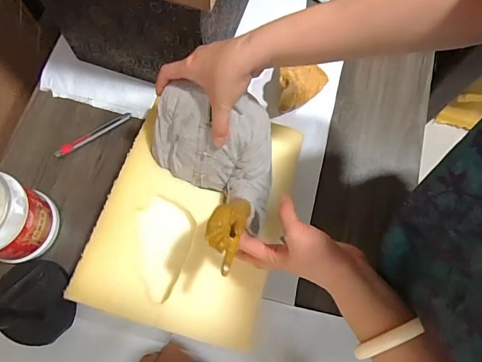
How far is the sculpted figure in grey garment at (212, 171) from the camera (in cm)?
48.7
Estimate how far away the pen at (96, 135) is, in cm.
64.6
